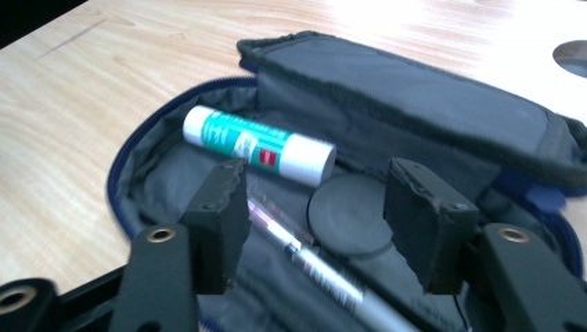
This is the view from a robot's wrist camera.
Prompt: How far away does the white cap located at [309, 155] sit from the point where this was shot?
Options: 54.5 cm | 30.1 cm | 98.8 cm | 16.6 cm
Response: 16.6 cm

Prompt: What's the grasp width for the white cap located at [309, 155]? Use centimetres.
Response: 3.0 cm

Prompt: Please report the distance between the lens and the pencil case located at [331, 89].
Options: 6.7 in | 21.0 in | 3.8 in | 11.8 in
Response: 6.7 in

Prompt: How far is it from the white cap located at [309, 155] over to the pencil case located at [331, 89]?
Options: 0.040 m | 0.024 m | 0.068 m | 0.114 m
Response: 0.040 m

